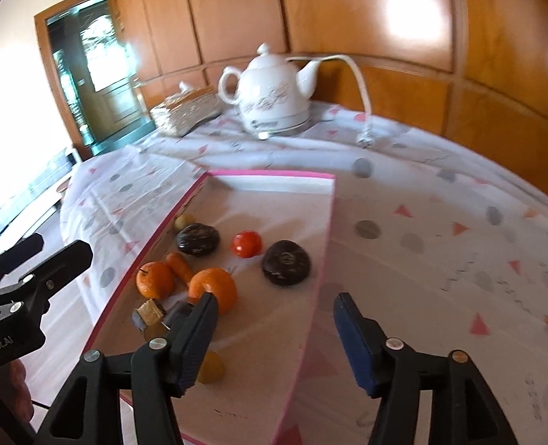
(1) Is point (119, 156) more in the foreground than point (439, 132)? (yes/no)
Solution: no
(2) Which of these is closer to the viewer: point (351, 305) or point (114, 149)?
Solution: point (351, 305)
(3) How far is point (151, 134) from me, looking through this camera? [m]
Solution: 0.670
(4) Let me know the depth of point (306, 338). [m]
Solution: 0.159
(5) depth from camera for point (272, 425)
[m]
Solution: 0.125
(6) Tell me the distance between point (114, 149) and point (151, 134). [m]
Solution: 0.162
